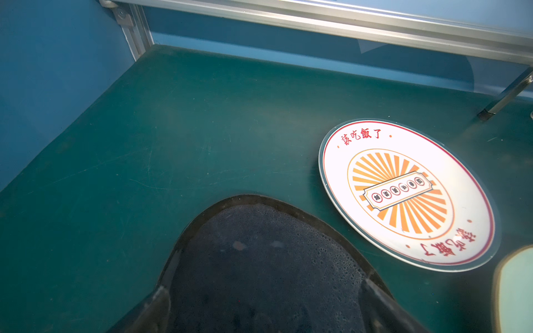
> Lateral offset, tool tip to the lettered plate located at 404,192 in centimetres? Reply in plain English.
The lateral shift required before the jaws line up with the lettered plate located at 404,192 is 16.3 centimeters right.
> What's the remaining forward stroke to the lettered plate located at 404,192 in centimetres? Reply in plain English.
The along-axis distance from the fingertips to the lettered plate located at 404,192 works out to 12.3 centimeters.
